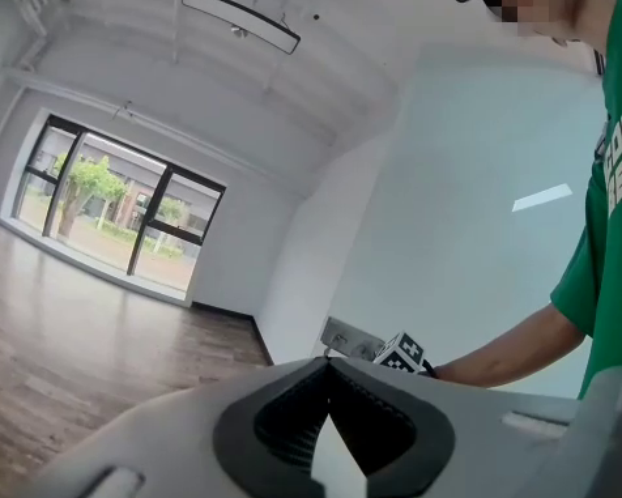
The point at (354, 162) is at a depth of 2143 millimetres.
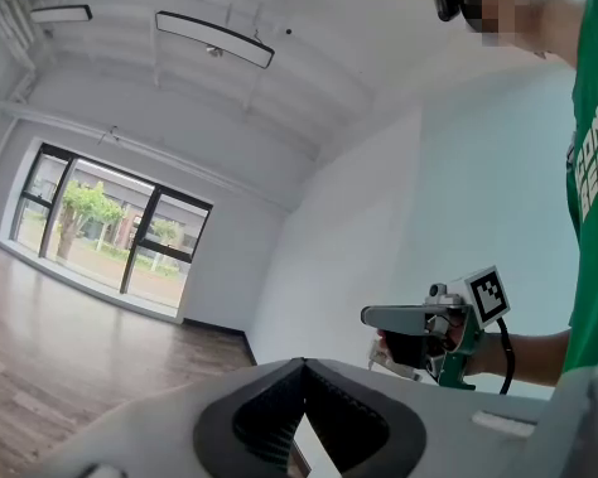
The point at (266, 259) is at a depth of 2786 millimetres.
